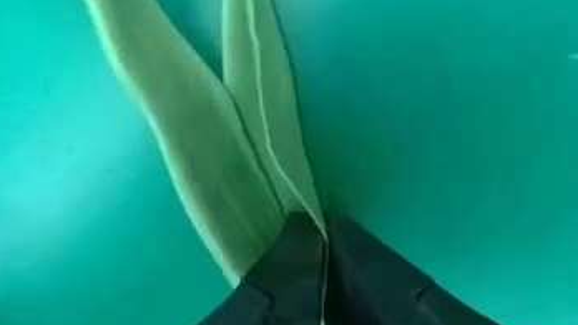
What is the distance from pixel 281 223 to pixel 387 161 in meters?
0.024

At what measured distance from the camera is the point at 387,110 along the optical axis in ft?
0.333

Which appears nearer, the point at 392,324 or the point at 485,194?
the point at 392,324

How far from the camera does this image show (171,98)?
9.8 centimetres

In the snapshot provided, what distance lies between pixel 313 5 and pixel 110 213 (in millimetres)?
58

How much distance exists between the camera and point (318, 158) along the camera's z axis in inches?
4.14

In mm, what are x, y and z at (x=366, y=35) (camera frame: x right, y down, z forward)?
(14, -23, 99)

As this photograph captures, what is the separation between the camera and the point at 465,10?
0.315 feet

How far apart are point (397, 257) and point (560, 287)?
0.152 ft

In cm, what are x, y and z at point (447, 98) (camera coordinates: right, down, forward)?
(2.9, -1.2, 10.0)

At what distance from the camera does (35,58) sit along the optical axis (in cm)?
10.4

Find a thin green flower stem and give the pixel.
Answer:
(215, 153)

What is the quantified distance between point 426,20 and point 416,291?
5.1cm

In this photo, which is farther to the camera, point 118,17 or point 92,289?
point 92,289

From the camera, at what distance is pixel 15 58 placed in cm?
10.4

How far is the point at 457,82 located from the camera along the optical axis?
0.325 feet

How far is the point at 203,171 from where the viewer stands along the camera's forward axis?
3.98 inches

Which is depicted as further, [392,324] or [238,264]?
[238,264]
